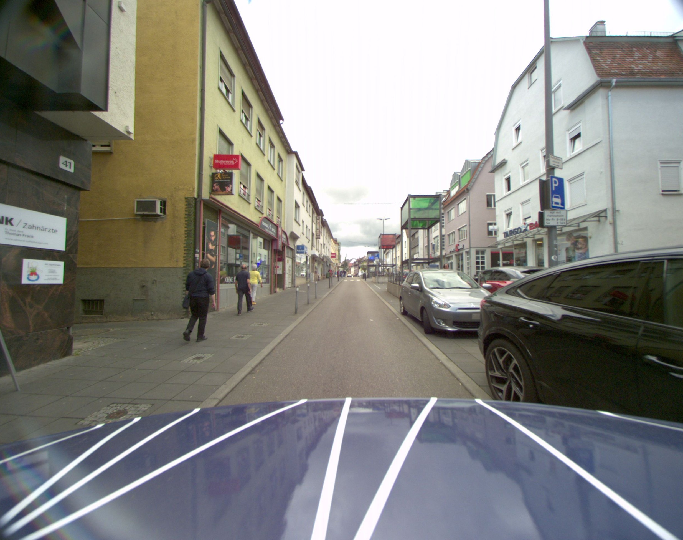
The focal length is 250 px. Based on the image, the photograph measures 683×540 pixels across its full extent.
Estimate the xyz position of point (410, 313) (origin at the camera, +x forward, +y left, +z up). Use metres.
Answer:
(6.85, -1.92, -1.21)

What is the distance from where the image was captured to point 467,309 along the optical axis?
5.12 metres

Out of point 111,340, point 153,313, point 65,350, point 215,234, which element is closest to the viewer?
point 65,350

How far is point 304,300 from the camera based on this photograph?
13.2m

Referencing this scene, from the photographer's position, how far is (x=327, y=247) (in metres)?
46.6

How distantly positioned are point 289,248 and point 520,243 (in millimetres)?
17180

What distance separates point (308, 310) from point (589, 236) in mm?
14819

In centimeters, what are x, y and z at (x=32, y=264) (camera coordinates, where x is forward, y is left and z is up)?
(385, 450, 7)

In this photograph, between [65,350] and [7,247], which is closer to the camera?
[7,247]

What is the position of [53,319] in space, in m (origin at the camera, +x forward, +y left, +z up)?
(4.11, 4.50, -0.78)

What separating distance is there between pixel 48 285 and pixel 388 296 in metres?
12.6

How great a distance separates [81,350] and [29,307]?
1681mm

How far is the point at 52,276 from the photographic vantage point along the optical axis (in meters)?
4.10

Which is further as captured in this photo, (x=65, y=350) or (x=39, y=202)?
(x=65, y=350)

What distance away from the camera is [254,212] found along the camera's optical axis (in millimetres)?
12072

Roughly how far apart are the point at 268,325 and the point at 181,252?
3.21m

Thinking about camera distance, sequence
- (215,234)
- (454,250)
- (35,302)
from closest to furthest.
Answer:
(35,302) → (215,234) → (454,250)

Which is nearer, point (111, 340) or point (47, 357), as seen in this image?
point (47, 357)

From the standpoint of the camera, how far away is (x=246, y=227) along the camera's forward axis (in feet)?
35.9

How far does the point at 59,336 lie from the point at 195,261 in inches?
141

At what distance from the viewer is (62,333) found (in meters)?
4.19

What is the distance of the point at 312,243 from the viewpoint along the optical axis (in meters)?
29.2

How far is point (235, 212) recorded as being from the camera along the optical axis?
10030mm
